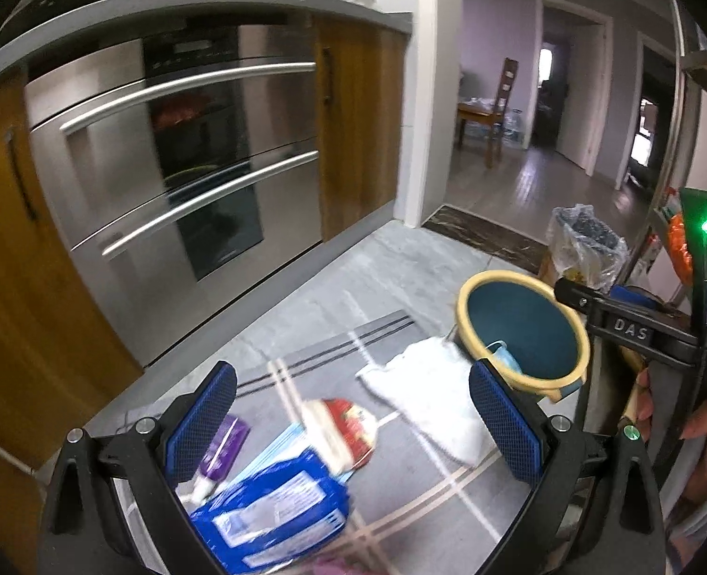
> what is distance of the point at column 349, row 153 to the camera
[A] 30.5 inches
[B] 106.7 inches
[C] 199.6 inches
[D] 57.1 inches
A
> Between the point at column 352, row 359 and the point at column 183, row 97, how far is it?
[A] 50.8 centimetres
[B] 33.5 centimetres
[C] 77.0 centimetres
A
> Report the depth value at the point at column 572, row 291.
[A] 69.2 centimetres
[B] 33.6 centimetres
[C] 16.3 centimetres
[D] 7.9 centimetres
C
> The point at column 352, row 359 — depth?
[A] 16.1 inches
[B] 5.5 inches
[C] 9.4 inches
A
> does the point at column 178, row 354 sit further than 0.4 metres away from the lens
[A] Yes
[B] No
A
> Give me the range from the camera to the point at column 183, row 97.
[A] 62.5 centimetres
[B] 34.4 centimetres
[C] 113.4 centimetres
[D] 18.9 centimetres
B
